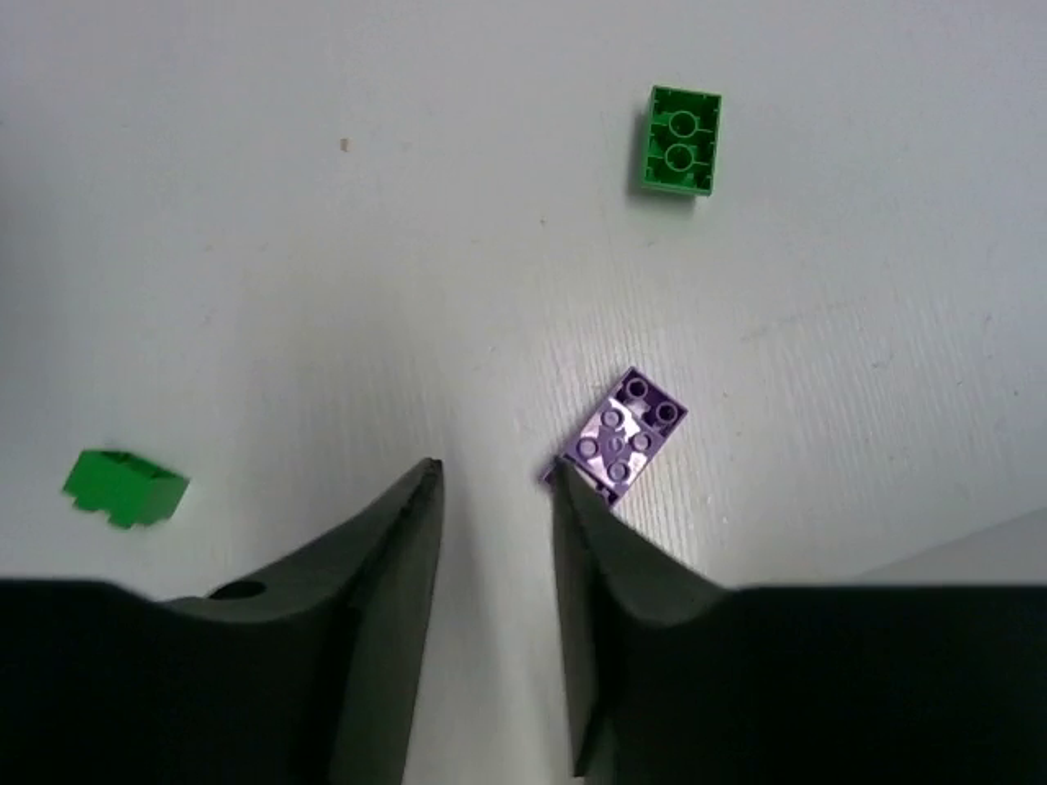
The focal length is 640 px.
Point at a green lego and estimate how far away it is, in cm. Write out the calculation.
Position in the image: (678, 162)
Edge pixels: (645, 138), (715, 145)
Size in the image = √((715 - 645)² + (145 - 138)²) = 70 px
Real size ≈ 3.1 cm
Distance = focal length · real size / size in the image = 640 · 3.1 / 70 = 28.3 cm
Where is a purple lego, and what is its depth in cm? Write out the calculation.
Position in the image: (633, 421)
Edge pixels: (595, 414), (650, 458)
Size in the image = √((650 - 595)² + (458 - 414)²) = 70 px
Real size ≈ 3.0 cm
Distance = focal length · real size / size in the image = 640 · 3.0 / 70 = 27.4 cm
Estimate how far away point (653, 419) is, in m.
0.273
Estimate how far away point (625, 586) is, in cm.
7.7
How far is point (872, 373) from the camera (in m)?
0.297
